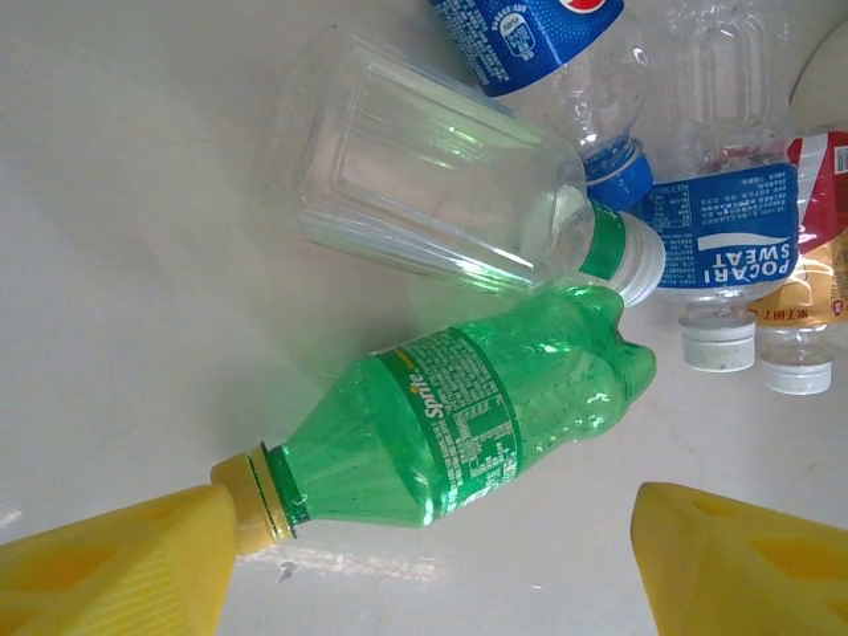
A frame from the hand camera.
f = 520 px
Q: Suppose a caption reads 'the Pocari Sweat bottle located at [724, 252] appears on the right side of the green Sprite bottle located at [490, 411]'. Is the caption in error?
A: No
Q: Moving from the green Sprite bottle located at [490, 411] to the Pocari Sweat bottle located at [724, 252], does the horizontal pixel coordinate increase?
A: Yes
